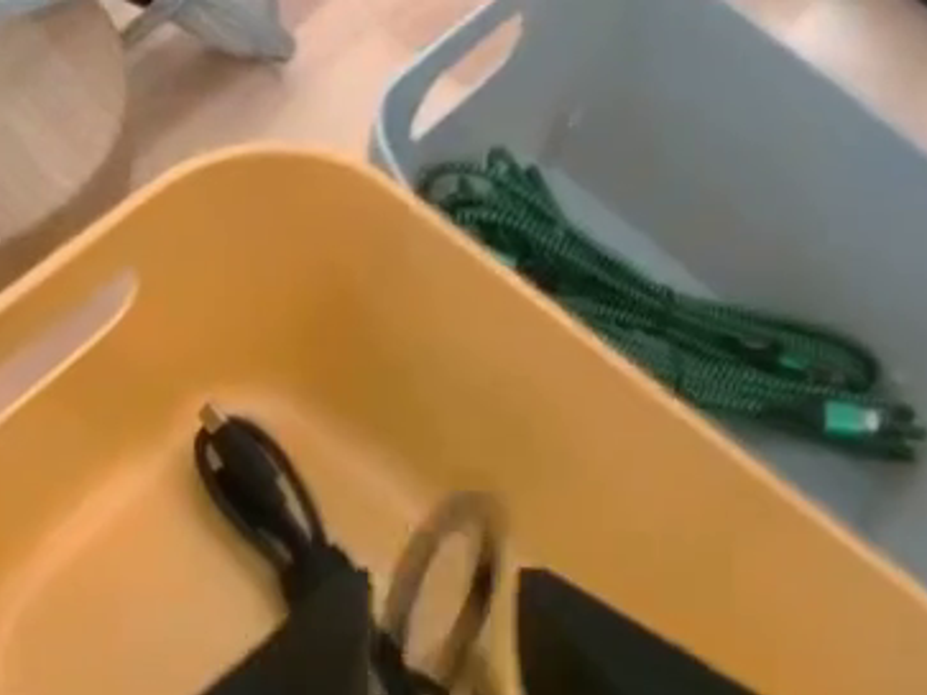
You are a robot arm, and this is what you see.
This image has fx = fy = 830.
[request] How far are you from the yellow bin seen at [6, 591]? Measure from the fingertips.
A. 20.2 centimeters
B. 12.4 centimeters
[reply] B
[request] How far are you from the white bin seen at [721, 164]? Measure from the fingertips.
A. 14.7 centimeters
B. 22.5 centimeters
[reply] B
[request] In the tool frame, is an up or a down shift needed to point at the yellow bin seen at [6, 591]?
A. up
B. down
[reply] B
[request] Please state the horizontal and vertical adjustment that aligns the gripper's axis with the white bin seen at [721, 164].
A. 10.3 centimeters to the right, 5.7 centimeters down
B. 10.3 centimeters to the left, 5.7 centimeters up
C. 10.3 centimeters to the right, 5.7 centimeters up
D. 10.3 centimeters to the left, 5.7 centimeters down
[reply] C
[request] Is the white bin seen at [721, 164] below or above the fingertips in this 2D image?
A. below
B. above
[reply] B
